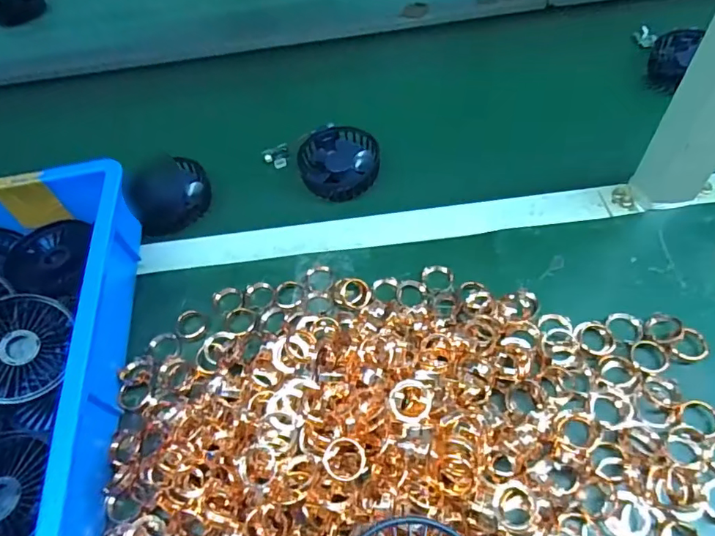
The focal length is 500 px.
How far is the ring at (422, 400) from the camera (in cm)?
33.8
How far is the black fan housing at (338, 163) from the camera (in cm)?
55.1
